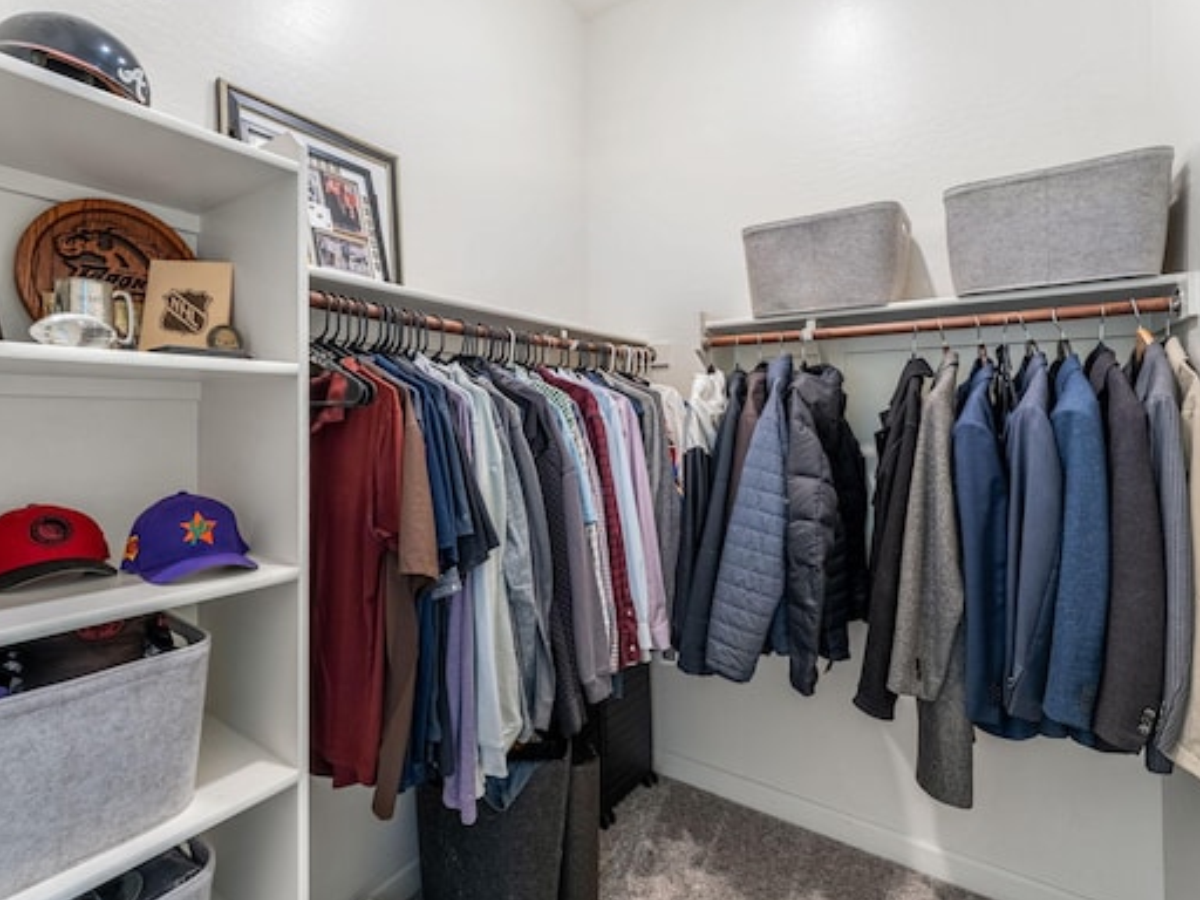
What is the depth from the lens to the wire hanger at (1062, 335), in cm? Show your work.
Edge pixels: (1057, 308), (1063, 360)
Actual span parallel to the image plane ≈ 12.4 cm
Apparent span = sqrt((1063 - 1057)^2 + (360 - 308)^2) = 52 px
Focal length ≈ 650 px
Depth = focal length * actual span / apparent span = 650 * 12.4 / 52 = 155.0 cm
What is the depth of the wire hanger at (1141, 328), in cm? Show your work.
Edge pixels: (1135, 299), (1143, 355)
Actual span parallel to the image plane ≈ 12.9 cm
Apparent span = sqrt((1143 - 1135)^2 + (355 - 299)^2) = 57 px
Depth = focal length * actual span / apparent span = 650 * 12.9 / 57 = 147.1 cm
